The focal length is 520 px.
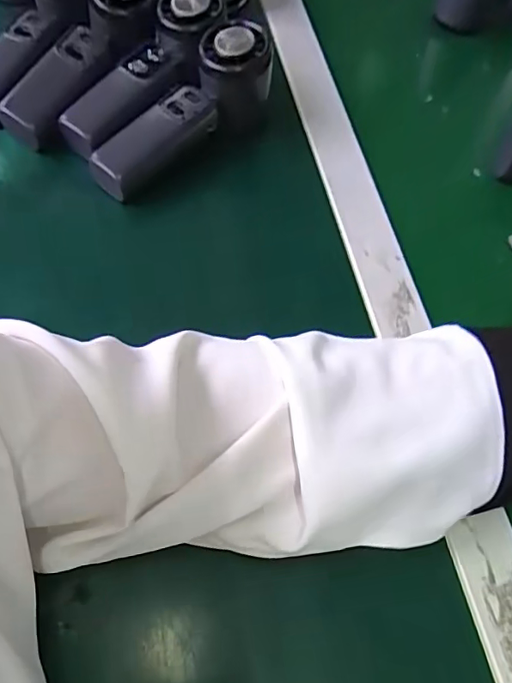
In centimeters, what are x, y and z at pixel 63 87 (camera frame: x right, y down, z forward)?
(-16.2, -18.7, 47.4)

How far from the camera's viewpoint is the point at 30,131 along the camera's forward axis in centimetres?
45.7

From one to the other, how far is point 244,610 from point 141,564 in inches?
2.58

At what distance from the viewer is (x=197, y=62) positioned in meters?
0.477

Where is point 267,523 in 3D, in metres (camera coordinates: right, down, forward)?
(0.005, 0.100, 0.258)

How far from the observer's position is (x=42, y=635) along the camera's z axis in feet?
0.765

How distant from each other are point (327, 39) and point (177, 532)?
2.728ft

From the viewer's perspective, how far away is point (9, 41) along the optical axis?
0.493 meters

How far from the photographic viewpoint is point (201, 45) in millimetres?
471

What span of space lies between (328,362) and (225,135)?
26.7 centimetres

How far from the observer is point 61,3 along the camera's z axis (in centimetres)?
51.2

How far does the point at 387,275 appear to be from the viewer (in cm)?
41.9

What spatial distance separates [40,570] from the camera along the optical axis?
24.1 centimetres

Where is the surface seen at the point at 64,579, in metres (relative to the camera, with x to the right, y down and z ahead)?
(-0.105, 0.131, 0.248)

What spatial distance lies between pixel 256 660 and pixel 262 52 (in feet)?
1.419

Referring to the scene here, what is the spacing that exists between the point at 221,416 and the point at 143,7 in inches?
15.44

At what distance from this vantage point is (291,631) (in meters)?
0.269

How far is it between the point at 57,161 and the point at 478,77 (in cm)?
47.2
